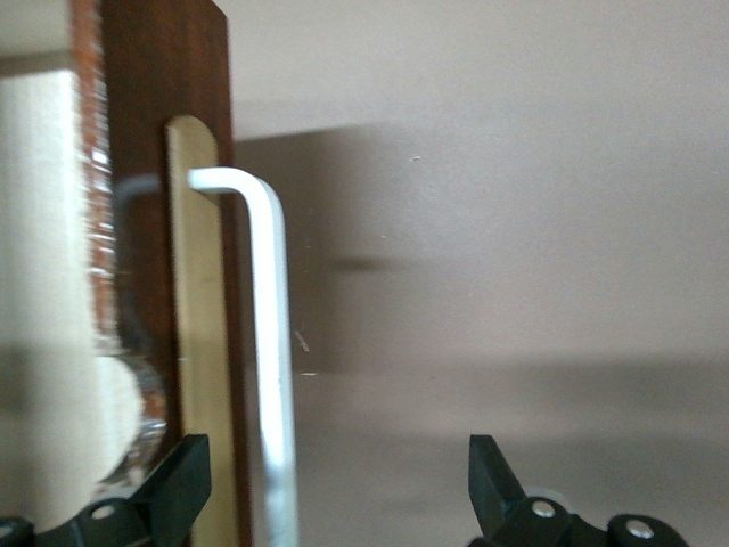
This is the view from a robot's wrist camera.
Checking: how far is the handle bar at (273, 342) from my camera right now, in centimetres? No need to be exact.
Depth: 16cm.
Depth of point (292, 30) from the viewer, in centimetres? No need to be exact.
It's 30cm away.
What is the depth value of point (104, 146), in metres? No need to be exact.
I'd say 0.13m.
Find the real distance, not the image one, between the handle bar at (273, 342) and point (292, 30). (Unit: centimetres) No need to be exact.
approx 24cm
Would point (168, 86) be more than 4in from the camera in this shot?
Yes
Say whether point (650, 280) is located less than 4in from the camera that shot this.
No
